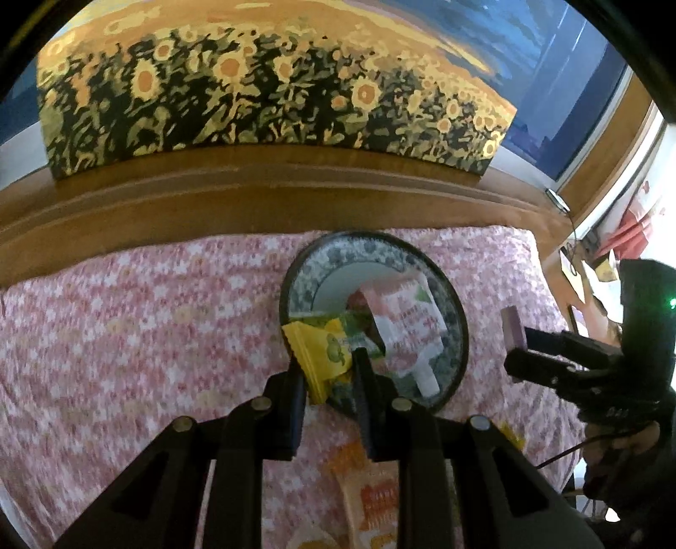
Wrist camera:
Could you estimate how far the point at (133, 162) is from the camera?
Looks like 0.142 metres.
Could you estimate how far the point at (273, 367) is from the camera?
Looks like 0.173 metres.
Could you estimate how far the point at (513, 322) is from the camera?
Looks like 0.148 metres.
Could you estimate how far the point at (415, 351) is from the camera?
Looks like 0.176 metres.
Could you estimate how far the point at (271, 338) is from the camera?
Looks like 0.183 metres.
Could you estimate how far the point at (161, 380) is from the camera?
Looks like 0.143 metres.
